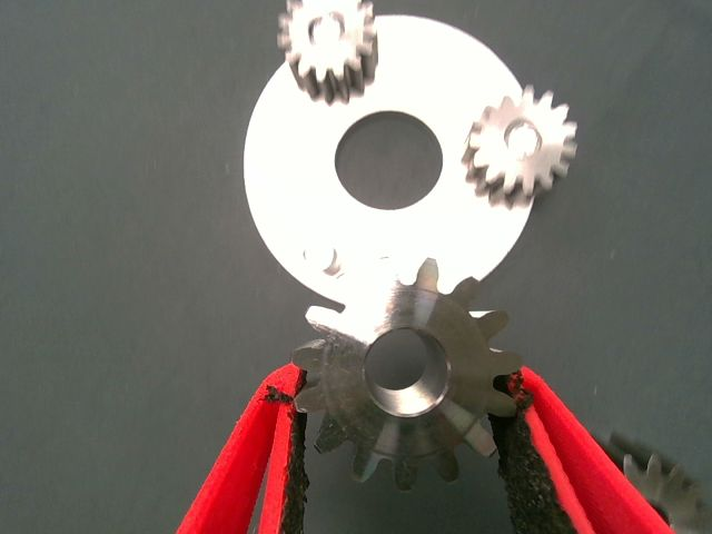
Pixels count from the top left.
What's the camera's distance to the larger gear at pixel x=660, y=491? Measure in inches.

From the viewpoint of this photo, the larger gear at pixel x=660, y=491 is 7.2 in away.

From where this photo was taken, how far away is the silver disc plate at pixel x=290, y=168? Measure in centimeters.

The silver disc plate at pixel x=290, y=168 lies at roughly 20.9 cm from the camera.

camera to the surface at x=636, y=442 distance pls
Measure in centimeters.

The estimated depth of the surface at x=636, y=442 from the camera is 20.1 cm.

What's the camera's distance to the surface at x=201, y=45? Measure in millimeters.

From the lens, the surface at x=201, y=45 is about 223 mm away.

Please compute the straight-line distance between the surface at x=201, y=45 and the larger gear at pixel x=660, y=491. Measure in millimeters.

The distance from the surface at x=201, y=45 to the larger gear at pixel x=660, y=491 is 303 mm.

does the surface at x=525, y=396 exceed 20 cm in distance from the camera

no

